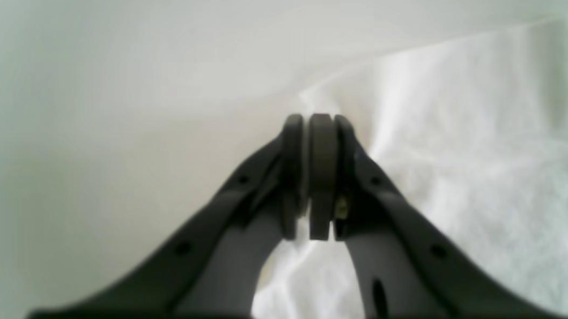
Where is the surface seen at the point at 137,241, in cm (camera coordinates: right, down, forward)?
(-6.9, 3.9, 14.4)

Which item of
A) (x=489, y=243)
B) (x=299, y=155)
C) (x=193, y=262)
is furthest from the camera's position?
(x=489, y=243)

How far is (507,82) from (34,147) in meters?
0.233

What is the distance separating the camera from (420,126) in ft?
0.443

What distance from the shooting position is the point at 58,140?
0.148 meters

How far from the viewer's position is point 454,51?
135mm

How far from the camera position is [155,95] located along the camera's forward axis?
14.4 cm

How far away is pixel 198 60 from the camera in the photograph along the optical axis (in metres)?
0.142

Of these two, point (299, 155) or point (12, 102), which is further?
point (12, 102)

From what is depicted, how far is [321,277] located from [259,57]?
0.355ft

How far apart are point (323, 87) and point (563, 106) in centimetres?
12.2

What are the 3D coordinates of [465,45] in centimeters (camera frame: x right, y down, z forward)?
(9.0, -5.6, 13.5)

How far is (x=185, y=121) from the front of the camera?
5.61 inches

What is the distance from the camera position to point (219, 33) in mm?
141

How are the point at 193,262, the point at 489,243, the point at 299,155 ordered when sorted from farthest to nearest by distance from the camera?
the point at 489,243 → the point at 299,155 → the point at 193,262

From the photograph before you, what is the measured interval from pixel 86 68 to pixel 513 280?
22.9 cm

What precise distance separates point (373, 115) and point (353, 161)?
0.055 metres

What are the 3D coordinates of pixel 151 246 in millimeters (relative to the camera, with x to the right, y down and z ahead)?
(-62, 41, 144)

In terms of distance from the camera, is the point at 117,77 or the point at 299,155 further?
the point at 117,77

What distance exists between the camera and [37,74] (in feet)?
0.490

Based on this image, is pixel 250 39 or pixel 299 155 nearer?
pixel 299 155

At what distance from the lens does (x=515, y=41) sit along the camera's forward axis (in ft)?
0.440

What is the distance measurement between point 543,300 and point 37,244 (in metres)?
0.245
